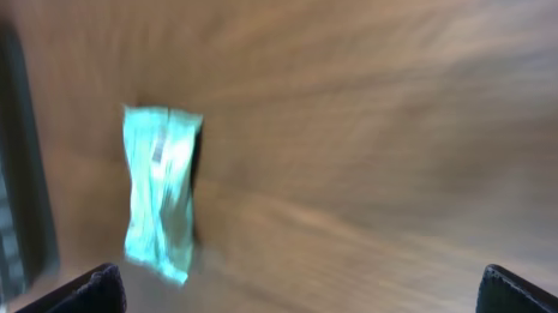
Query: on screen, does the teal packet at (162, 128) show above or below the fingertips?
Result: In the photo, the teal packet at (162, 128) is above the fingertips.
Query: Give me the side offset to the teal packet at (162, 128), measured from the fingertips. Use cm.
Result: 11.5cm to the left, more or less.
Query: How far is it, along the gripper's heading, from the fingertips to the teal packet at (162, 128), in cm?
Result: Estimated 22.6cm.
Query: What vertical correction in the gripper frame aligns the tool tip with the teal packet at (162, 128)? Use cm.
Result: The gripper should go 5.2cm down.
